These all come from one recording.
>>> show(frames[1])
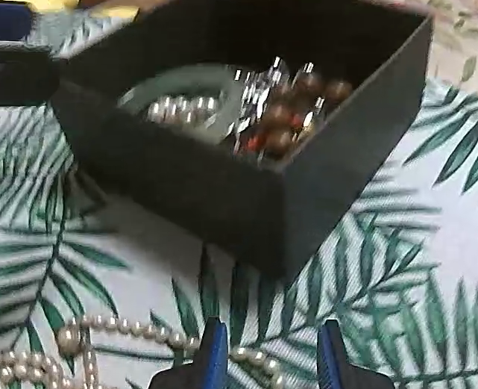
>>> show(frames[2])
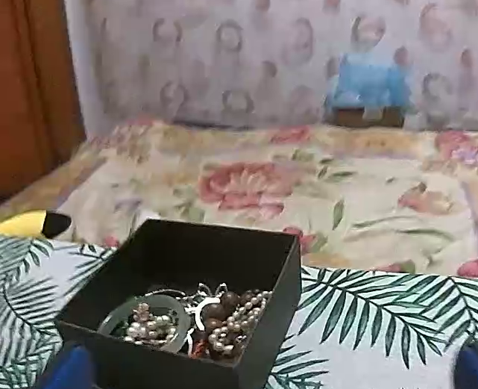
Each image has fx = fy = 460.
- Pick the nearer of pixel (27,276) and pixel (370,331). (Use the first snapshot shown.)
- Pixel (370,331).
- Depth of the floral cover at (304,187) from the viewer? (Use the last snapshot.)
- 115.2 centimeters.
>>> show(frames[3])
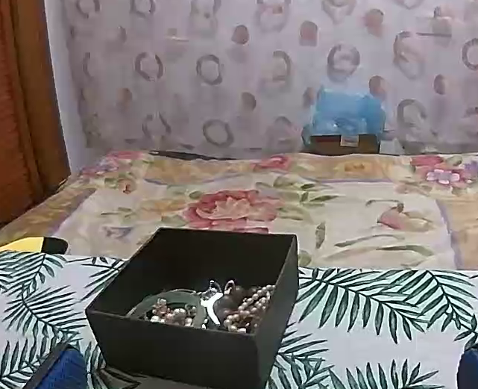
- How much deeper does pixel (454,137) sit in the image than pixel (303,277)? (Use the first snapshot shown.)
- 4.6 centimeters.
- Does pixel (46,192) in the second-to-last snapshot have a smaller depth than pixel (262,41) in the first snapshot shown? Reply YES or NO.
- NO.
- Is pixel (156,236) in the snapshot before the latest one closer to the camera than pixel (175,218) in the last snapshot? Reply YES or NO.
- YES.
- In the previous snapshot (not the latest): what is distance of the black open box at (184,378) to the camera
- 24.2 centimeters.
